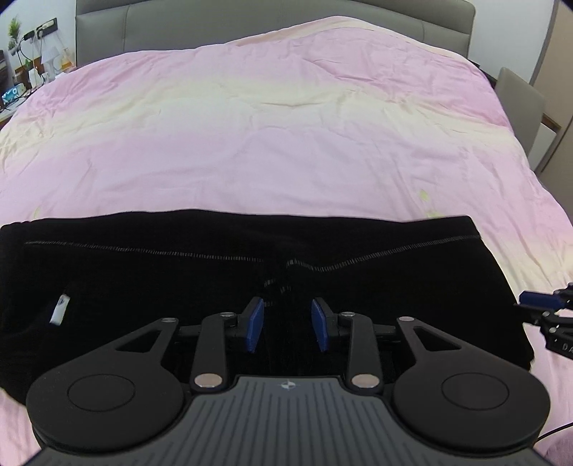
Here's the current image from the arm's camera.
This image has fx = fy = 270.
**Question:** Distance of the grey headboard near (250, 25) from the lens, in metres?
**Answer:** ~0.739 m

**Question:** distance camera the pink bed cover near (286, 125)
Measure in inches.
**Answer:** ~16.8 in

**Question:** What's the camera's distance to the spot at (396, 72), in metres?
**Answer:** ~0.627 m

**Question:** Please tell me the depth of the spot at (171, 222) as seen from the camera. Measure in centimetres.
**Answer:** ~24.1 cm

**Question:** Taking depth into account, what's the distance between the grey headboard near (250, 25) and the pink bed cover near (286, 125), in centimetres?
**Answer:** ~68.5 cm

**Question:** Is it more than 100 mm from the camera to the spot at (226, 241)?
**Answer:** yes

